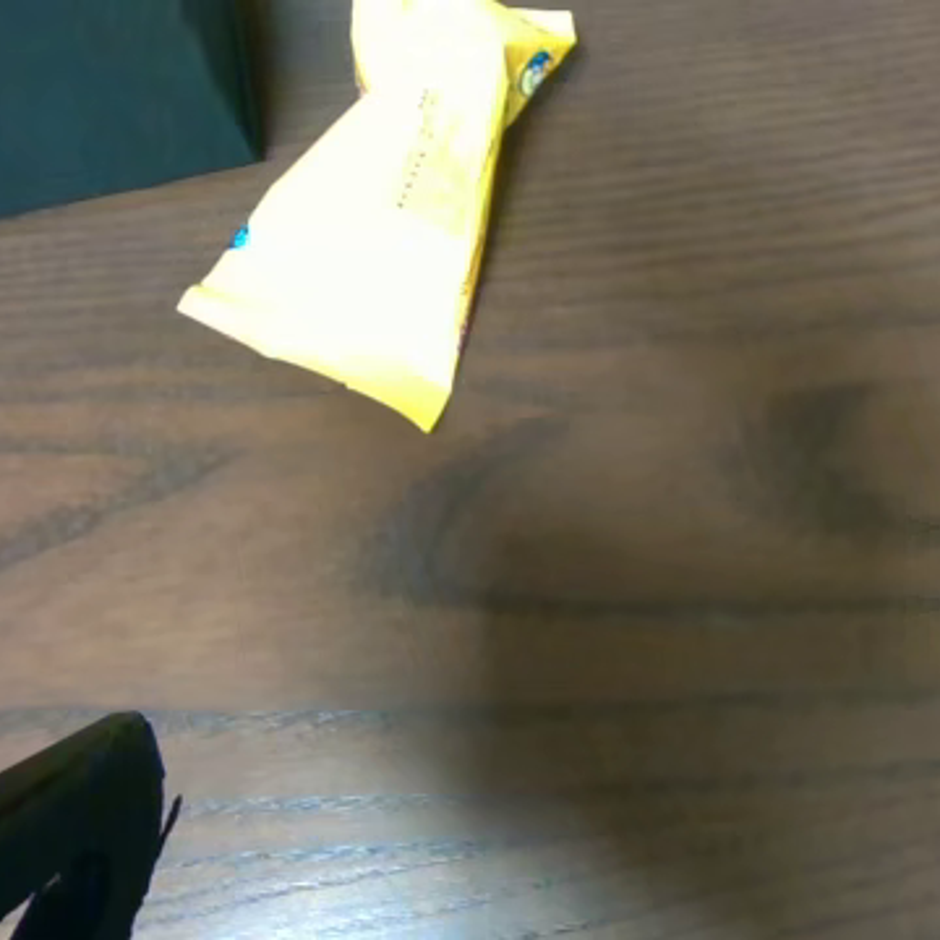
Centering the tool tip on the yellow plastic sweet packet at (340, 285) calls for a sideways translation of 5.4 cm to the left.
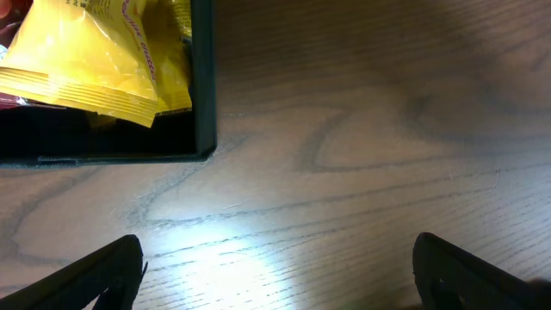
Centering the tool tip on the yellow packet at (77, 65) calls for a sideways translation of 8.0 cm to the left.
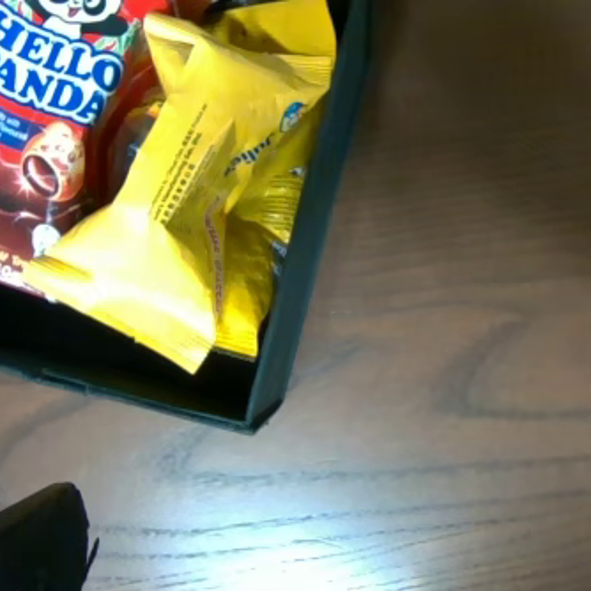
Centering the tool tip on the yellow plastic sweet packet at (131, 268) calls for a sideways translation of 7.4 cm to the left.
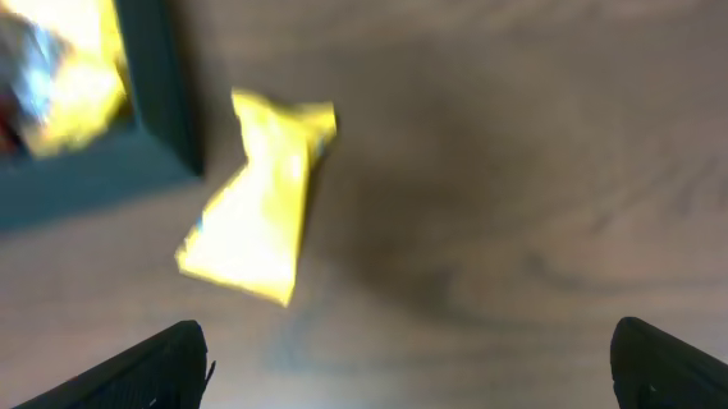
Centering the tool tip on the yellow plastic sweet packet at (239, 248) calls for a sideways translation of 9.6 cm to the left.
